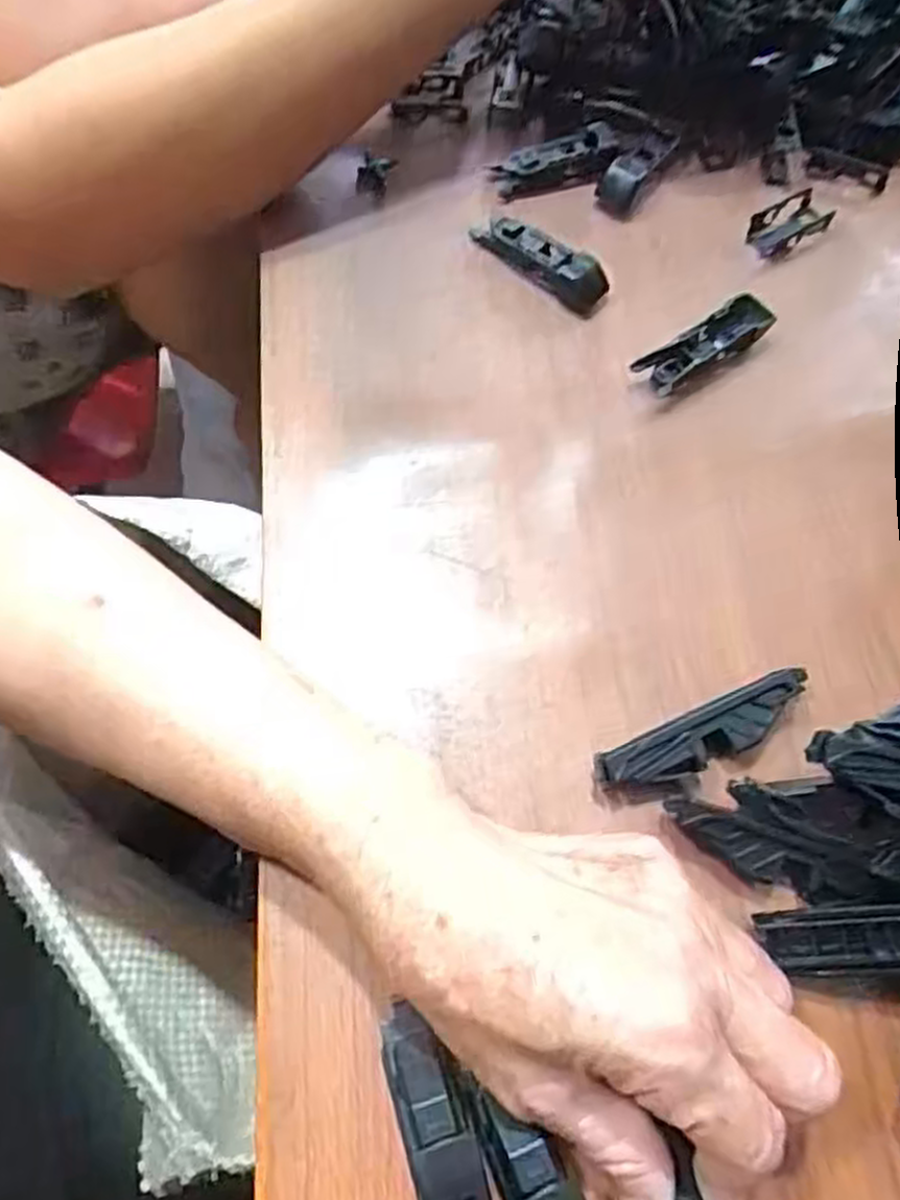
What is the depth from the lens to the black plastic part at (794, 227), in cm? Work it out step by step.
Opposite edges: (758, 257), (834, 210)
Physical size across the view ~ 4.2 cm
Size in the image = sqrt((834 - 758)**2 + (257 - 210)**2) = 89 px
Focal length ~ 840 px
Depth = focal length * physical size / size in the image = 840 * 4.2 / 89 = 39.6 cm
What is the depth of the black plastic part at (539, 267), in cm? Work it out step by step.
Opposite edges: (490, 220), (602, 300)
Physical size across the view ~ 6.2 cm
Size in the image = sqrt((602 - 490)**2 + (300 - 220)**2) = 138 px
Depth = focal length * physical size / size in the image = 840 * 6.2 / 138 = 37.7 cm
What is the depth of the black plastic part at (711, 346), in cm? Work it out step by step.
Opposite edges: (649, 386), (769, 309)
Physical size across the view ~ 6.2 cm
Size in the image = sqrt((769 - 649)**2 + (386 - 309)**2) = 143 px
Depth = focal length * physical size / size in the image = 840 * 6.2 / 143 = 36.4 cm
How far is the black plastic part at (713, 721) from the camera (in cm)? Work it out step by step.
Opposite edges: (596, 781), (805, 683)
Physical size across the view ~ 7.9 cm
Size in the image = sqrt((805 - 596)**2 + (781 - 683)**2) = 231 px
Depth = focal length * physical size / size in the image = 840 * 7.9 / 231 = 28.7 cm
